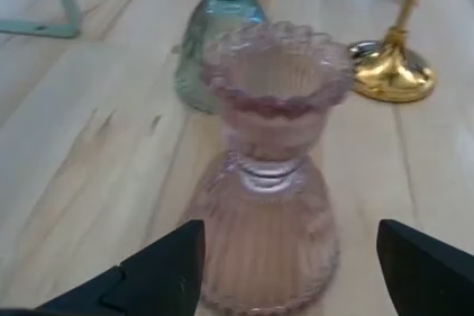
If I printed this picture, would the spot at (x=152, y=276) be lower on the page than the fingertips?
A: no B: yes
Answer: B: yes
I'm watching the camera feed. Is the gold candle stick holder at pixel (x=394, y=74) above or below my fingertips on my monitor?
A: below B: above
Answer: B: above
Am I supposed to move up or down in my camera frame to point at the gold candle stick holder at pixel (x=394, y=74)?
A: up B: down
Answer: A: up
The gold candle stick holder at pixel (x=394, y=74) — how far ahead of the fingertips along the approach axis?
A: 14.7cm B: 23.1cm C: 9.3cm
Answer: A: 14.7cm
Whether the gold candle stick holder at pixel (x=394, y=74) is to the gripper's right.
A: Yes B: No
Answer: A: Yes
